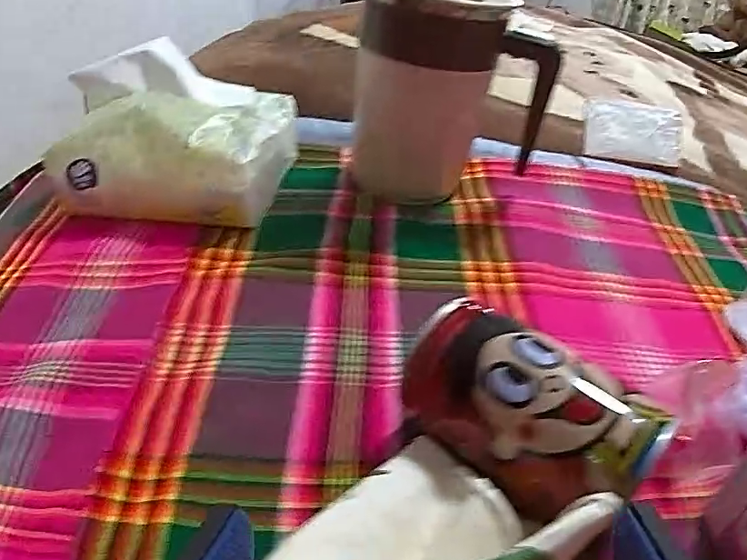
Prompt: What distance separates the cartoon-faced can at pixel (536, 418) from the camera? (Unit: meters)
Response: Roughly 0.162 m from the viewpoint.

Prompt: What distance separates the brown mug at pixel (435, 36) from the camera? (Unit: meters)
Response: Roughly 0.255 m from the viewpoint.

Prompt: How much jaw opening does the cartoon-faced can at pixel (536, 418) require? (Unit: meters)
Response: About 0.048 m.

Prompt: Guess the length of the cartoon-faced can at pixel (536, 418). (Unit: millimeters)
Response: around 82 mm

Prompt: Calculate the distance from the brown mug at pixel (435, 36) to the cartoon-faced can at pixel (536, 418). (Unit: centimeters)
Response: Around 20.9 cm.

